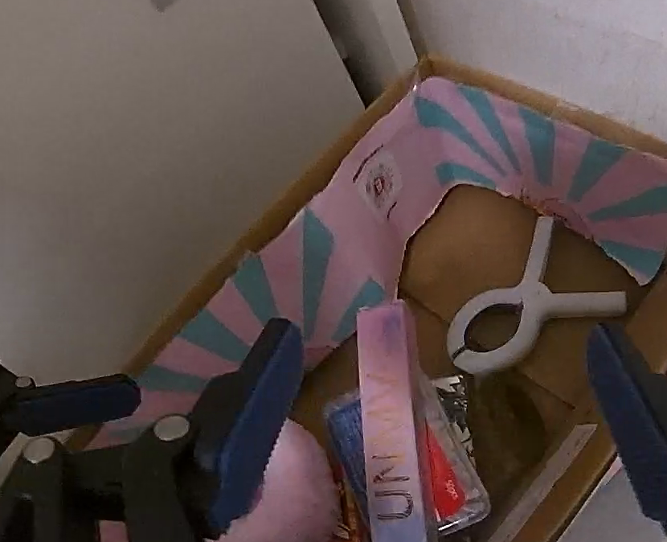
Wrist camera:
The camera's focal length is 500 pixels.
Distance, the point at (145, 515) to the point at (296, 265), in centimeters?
17 cm
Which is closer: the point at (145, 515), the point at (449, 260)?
the point at (145, 515)
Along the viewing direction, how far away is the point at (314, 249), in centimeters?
24 cm
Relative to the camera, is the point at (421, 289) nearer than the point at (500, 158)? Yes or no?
no
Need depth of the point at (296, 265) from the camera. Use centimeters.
23 cm
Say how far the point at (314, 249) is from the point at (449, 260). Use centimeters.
9 cm
